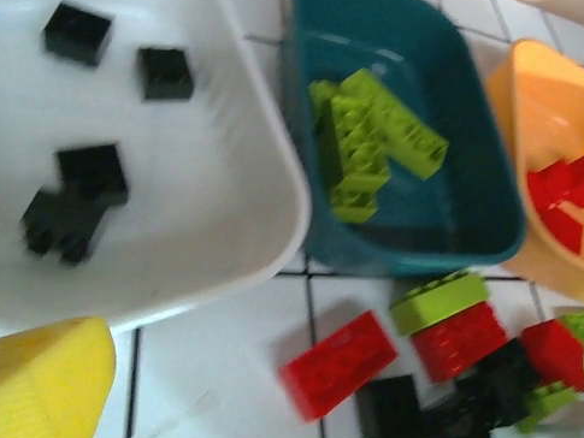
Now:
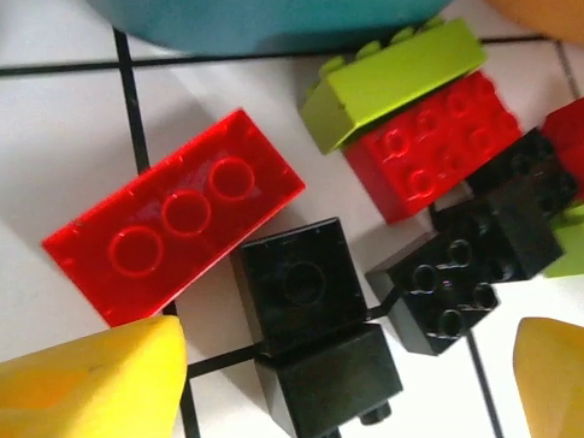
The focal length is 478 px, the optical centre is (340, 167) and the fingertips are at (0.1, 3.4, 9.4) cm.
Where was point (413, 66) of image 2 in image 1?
[453, 297]
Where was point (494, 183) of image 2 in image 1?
[492, 367]
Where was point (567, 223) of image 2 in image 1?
[533, 397]
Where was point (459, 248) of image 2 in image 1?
[472, 402]
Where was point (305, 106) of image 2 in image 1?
[395, 307]
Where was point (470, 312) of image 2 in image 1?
out of view
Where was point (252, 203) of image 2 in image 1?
[373, 361]
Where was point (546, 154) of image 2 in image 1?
[521, 354]
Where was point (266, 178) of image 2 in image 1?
[381, 349]
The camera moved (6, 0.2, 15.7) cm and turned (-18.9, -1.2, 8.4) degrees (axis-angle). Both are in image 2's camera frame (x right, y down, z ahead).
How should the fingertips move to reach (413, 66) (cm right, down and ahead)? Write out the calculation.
Same point in image 1: (453, 297)
Lens distortion: small
Without the rotation = (453, 297) rotated by (18.9, 1.2, -8.4) degrees = (466, 119)
Shift in x = 466 - 413 = 53 px
Pixels from centre = 466 - 340 = 126 px
Depth = (focal length × move right - pixels from centre × move ahead) / shift = (478 × 6 - 126 × 15.7) / 53 = (2868 - 1978.2) / 53 = 889.8 / 53 = 16.8 cm
Right of the camera = (x - centre x) × depth / focal length = (413 - 340) × 16.8 / 478 = 2.6 cm
Down from the camera = (y - centre y) × depth / focal length = (66 - 167) × 16.8 / 478 = -3.5 cm
Offset = (right, down, depth) - fingertips = (2.6, -3.5, 16.8) - (0.1, 3.4, 9.4) = (2.5, -6.9, 7.4) cm
Between the fingers? no
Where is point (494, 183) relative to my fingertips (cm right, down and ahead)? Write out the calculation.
Same point in image 1: (492, 367)
Lens distortion: small, but the parallax is too slight for a reliable depth
Depth ≈ 18.0 cm
Right of the camera = (x - centre x) × depth / focal length = (494 - 340) × 18.0 / 478 = 5.8 cm
Down from the camera = (y - centre y) × depth / focal length = (183 - 167) × 18.0 / 478 = 0.6 cm
Offset = (right, down, depth) - fingertips = (5.8, 0.6, 18.0) - (0.1, 3.4, 9.4) = (5.7, -2.8, 8.6) cm
Between the fingers? no
